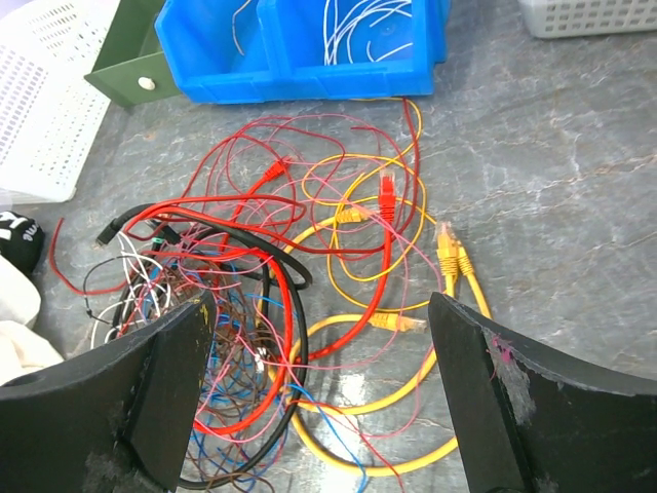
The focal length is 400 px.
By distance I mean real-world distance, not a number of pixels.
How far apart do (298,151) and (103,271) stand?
0.941ft

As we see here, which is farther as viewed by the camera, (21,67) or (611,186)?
(21,67)

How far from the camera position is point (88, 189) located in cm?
57.1

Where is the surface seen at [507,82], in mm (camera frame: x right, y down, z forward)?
(172, -157, 378)

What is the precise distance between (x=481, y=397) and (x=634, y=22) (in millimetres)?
390

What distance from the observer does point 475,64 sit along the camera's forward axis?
1.311 feet

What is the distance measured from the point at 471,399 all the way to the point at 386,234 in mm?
228

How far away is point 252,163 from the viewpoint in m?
0.465

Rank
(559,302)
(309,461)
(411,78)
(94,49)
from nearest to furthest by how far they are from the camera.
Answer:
(559,302)
(309,461)
(411,78)
(94,49)

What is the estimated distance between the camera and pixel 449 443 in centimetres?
28.6

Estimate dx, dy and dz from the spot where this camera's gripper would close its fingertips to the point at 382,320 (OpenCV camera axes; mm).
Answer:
(47, 39, 178)

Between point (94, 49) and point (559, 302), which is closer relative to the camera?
point (559, 302)

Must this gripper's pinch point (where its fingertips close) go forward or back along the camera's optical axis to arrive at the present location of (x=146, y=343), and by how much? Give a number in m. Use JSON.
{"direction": "back", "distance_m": 0.053}

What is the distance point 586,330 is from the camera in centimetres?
28.2

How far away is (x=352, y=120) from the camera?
0.432m

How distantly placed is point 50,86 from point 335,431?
542 millimetres

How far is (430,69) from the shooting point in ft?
1.173

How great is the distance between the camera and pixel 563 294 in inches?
11.66

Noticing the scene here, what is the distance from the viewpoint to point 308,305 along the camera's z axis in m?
0.371

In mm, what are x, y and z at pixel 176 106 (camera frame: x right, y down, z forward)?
(-213, -199, 564)

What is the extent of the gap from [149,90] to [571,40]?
0.521 meters

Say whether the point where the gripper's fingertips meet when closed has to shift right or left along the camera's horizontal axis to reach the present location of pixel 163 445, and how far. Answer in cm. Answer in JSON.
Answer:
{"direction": "left", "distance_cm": 4.0}

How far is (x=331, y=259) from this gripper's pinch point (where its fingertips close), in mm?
231

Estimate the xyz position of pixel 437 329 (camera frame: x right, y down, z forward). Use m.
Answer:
(0.038, 0.028, 0.138)

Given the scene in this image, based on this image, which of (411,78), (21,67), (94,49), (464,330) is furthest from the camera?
(21,67)

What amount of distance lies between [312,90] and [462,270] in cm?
24.4

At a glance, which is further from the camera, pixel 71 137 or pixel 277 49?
pixel 71 137
